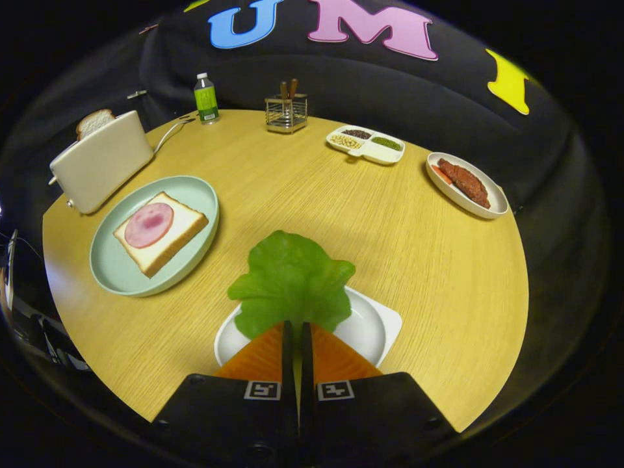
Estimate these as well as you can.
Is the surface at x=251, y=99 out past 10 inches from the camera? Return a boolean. True
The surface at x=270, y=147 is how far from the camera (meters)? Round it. ~0.40 meters
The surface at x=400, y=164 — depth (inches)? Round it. ~15 inches
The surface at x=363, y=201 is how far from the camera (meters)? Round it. ~0.30 meters
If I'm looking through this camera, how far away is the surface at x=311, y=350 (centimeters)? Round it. ~10 centimeters
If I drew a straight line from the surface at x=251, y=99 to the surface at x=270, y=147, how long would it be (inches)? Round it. ~16 inches
